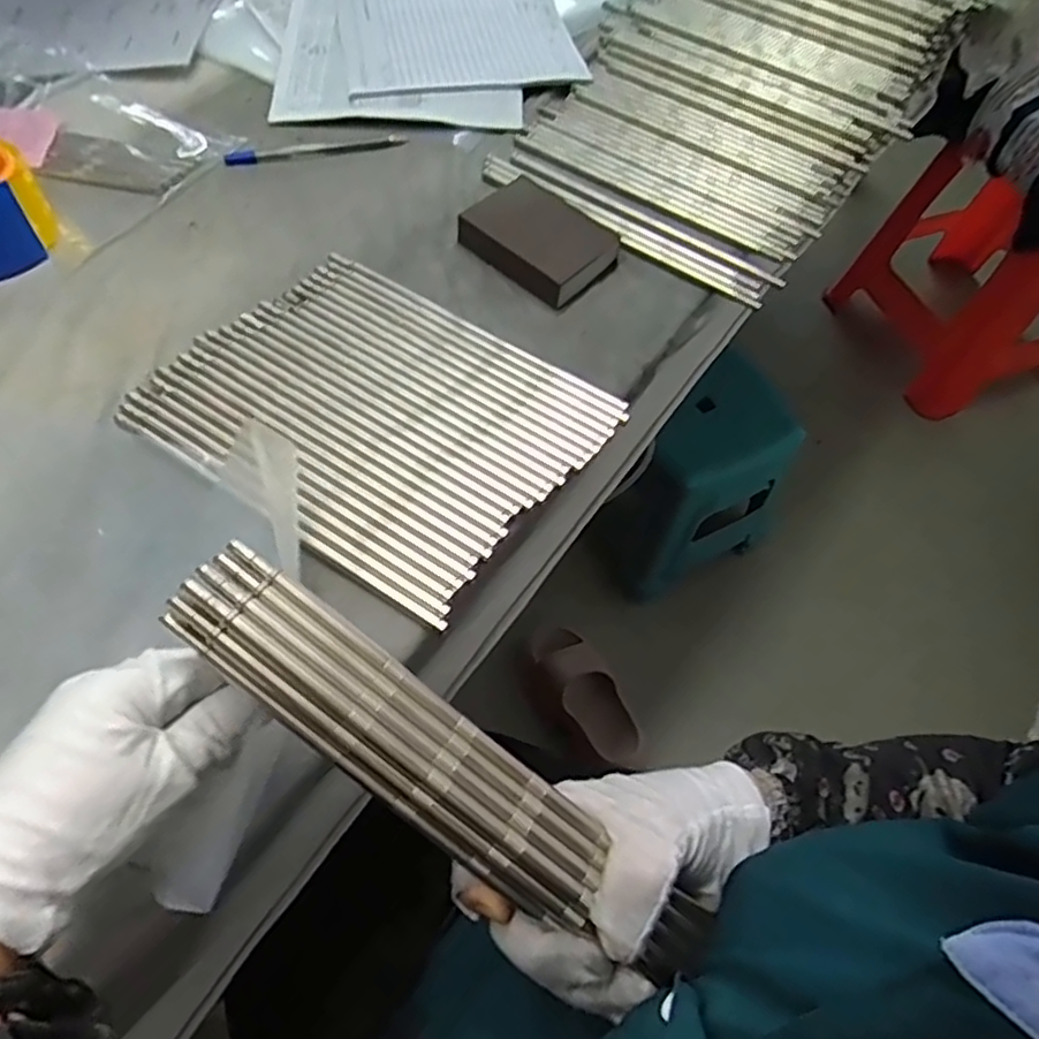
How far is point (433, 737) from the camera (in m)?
0.248
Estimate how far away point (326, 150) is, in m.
0.559
